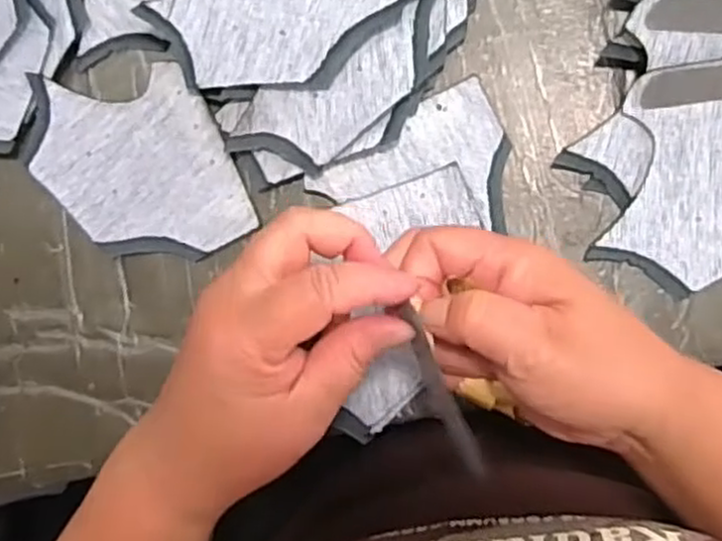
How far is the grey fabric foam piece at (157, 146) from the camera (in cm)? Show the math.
Edges: (28, 171), (238, 171)
Physical span ≈ 11.6 cm
Span in the image = 238 - 28 = 210 px
Focal length ≈ 740 px
Distance = focal length · physical span / span in the image = 740 · 11.6 / 210 = 40.9 cm
